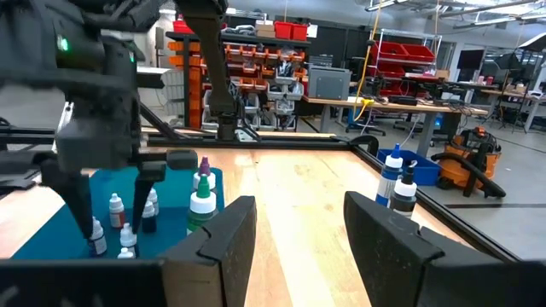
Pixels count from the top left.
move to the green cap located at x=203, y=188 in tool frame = Left by 0.09m, down by 0.08m, forward by 0.17m.
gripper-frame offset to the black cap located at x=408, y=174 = Right by 0.18m, down by 0.11m, forward by 0.26m.
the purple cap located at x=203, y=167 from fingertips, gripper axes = Left by 0.10m, down by 0.08m, forward by 0.22m.
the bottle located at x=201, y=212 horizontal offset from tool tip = Left by 0.09m.
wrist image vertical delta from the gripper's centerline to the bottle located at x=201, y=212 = Down by 0.10m.
